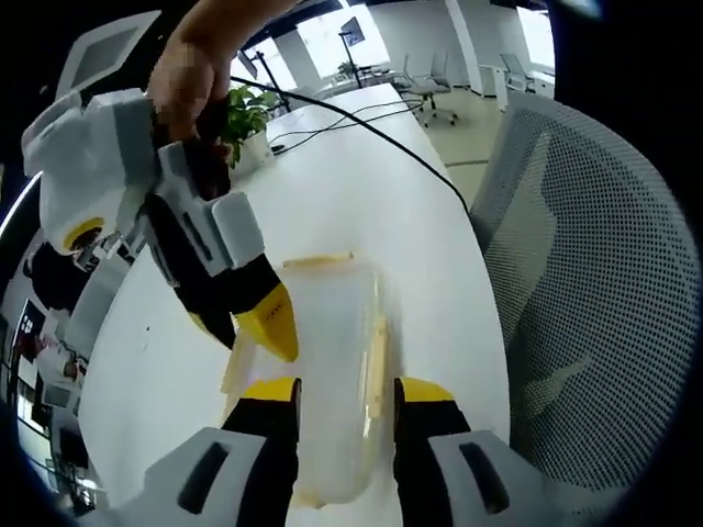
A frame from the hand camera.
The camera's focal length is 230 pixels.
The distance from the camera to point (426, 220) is 286 mm.
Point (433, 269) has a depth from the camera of 238 mm.
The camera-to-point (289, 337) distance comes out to 124 mm.
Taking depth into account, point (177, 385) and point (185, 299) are 223 mm apart.
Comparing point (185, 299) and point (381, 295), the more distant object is point (381, 295).
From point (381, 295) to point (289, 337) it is 131 mm.
